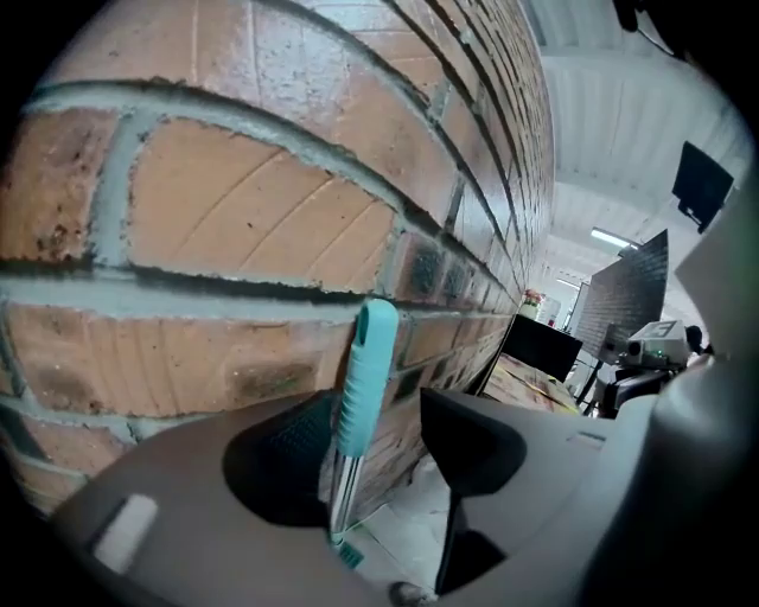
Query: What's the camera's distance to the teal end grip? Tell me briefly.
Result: Roughly 8.9 cm from the viewpoint.
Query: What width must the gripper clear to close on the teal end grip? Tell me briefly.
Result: Around 2.2 cm, I'd say.
